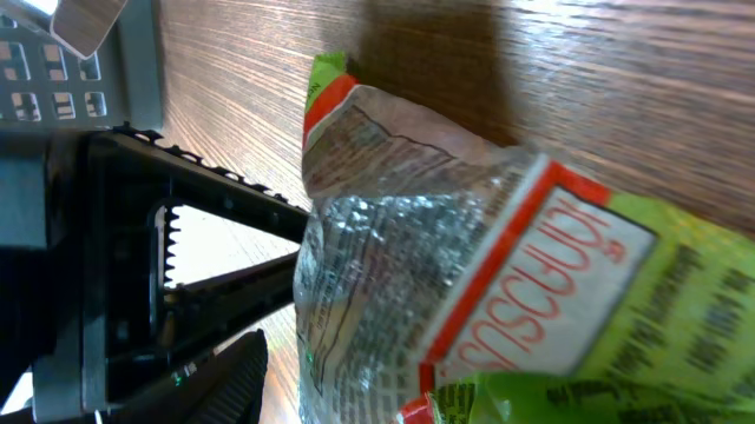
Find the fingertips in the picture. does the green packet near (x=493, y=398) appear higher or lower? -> lower
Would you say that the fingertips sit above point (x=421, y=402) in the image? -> yes
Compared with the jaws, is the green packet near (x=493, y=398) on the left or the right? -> right
